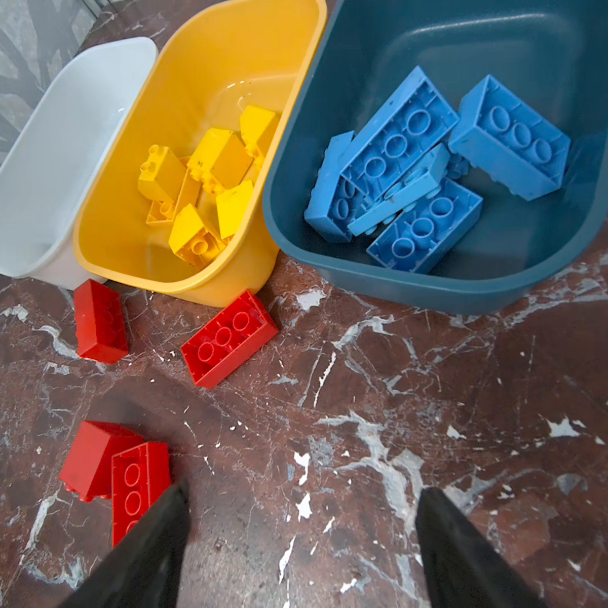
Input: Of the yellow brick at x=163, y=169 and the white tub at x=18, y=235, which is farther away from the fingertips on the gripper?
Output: The white tub.
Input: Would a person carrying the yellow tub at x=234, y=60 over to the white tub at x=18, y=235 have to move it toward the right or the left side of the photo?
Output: Left.
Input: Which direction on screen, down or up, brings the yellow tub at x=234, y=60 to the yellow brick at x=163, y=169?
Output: Down.
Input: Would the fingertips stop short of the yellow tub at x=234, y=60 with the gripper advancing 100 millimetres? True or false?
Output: True.
